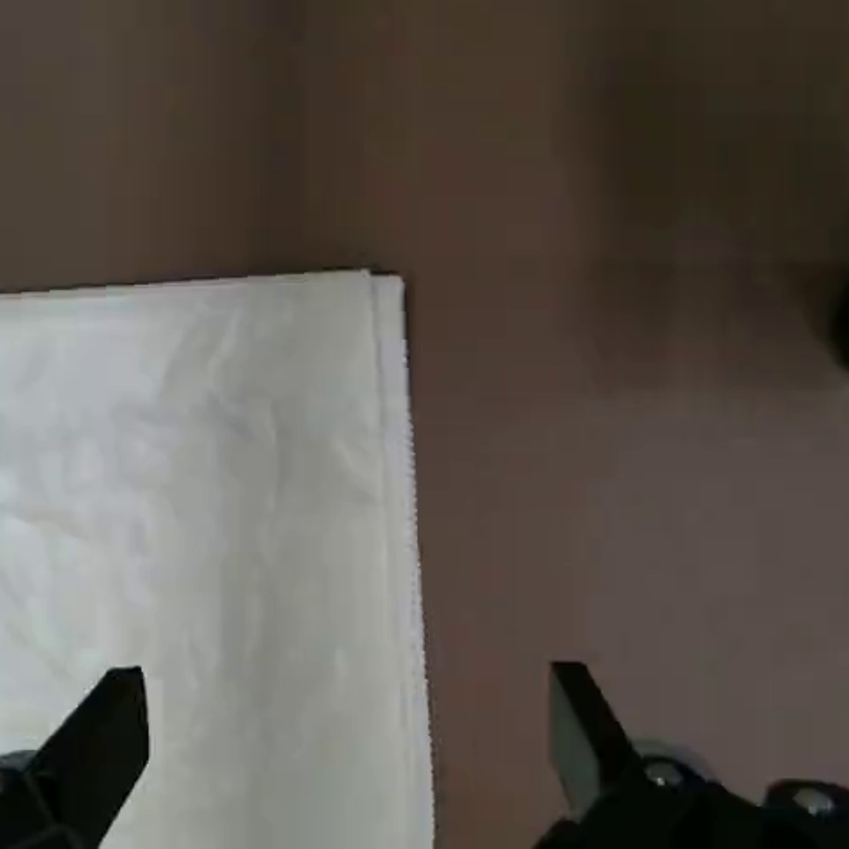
the cloth at <84, 481> offset left or right: 0.229 m left
the cloth at <84, 481> distance along gripper axis: 0.368 m
